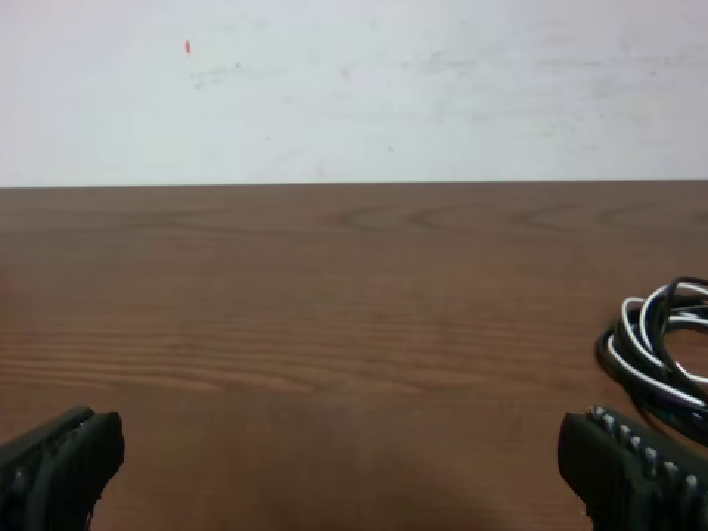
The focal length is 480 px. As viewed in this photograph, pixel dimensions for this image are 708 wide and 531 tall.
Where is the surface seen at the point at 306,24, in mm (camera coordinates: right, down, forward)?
(-52, -260, 513)

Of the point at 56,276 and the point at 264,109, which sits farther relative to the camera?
the point at 264,109

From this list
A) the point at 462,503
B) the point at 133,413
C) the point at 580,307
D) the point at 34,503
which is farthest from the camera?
the point at 580,307

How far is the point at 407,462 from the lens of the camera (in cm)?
27.2

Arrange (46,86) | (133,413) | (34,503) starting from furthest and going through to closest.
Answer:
(46,86), (133,413), (34,503)

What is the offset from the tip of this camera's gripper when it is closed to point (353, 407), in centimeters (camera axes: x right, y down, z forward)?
(0.2, 5.7, 21.1)

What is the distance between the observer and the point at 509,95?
1.810ft

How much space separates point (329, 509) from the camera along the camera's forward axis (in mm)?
249

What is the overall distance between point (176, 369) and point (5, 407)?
11.0cm

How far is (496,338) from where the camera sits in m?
0.358

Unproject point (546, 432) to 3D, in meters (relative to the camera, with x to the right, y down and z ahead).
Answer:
(0.115, 0.100, 0.288)

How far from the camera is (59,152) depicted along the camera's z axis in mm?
592

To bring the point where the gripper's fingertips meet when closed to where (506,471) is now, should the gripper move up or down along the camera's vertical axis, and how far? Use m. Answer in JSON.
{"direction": "down", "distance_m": 0.080}

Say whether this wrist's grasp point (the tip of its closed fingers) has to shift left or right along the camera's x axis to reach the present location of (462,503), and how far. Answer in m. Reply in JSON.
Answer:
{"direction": "right", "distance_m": 0.060}

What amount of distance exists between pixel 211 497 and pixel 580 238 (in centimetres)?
40.9

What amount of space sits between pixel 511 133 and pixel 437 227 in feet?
0.559

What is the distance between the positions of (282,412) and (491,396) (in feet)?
0.445

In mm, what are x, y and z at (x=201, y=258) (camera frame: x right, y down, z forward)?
(-148, -6, 461)

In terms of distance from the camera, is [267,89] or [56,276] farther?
[267,89]

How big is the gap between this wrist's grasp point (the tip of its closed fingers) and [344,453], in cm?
19.7

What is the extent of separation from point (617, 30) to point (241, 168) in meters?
0.453

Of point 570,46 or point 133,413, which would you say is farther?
point 570,46

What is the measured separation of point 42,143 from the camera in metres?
0.586

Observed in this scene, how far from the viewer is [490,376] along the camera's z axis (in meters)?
0.327

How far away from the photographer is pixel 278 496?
25.5cm

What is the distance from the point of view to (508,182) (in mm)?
605

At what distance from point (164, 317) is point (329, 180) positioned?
29.6cm
